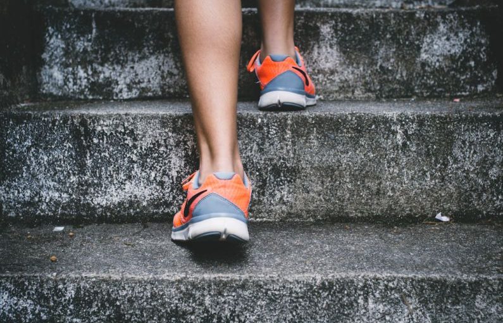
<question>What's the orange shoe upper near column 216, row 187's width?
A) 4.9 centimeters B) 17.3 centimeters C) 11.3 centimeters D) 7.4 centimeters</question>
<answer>D</answer>
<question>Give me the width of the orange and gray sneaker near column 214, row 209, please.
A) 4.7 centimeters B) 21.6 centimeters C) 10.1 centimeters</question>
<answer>C</answer>
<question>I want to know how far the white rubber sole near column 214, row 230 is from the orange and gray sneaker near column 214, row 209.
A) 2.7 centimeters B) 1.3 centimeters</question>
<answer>A</answer>
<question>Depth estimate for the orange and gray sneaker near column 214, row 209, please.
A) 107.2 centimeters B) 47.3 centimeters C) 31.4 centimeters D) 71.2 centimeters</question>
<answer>D</answer>
